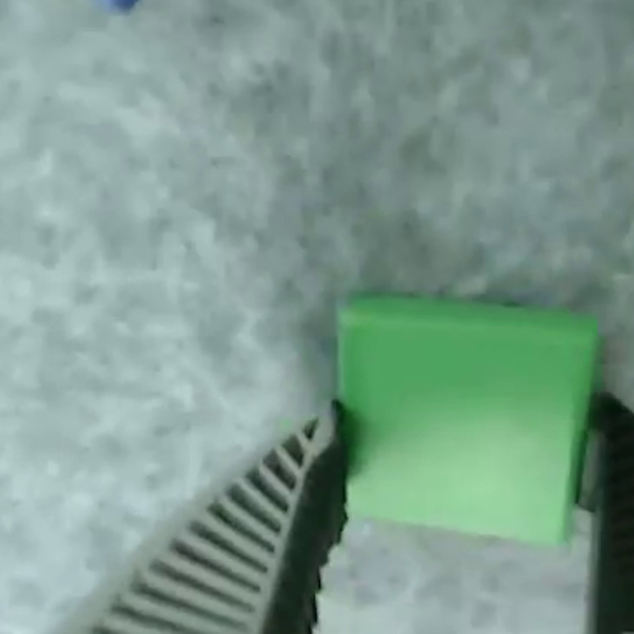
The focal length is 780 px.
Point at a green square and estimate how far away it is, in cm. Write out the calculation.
Position in the image: (462, 396)
Edge pixels: (341, 401), (583, 431)
Apparent size = sqrt((583 - 341)^2 + (431 - 401)^2) = 244 px
Actual size ≈ 3.5 cm
Depth = focal length * actual size / apparent size = 780 * 3.5 / 244 = 11.2 cm
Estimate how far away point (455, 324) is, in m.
0.107
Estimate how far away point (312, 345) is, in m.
0.116
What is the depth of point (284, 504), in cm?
10.2
